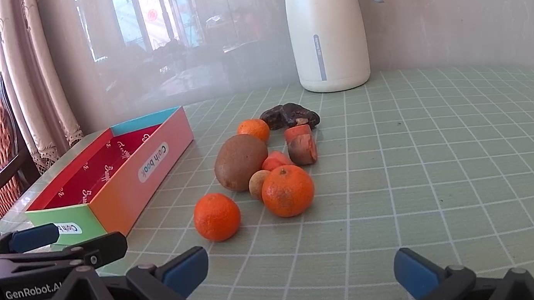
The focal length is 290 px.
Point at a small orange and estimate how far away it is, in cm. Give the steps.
Position in the image: (217, 213)
Edge pixels: (217, 193), (217, 241)
Span in pixels = 241 − 193 = 48 px
Real span ≈ 3.8 cm
Depth = focal length × real span / span in pixels = 290 × 3.8 / 48 = 23.0 cm
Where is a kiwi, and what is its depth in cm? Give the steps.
Position in the image: (243, 154)
Edge pixels: (223, 186), (253, 136)
Span in pixels = √((253 − 223)² + (186 − 136)²) = 58 px
Real span ≈ 5.5 cm
Depth = focal length × real span / span in pixels = 290 × 5.5 / 58 = 27.5 cm
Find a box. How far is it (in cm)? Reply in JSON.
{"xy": [106, 187], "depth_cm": 23.2}
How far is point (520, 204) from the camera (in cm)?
18.1
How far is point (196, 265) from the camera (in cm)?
11.4
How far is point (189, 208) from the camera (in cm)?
27.3
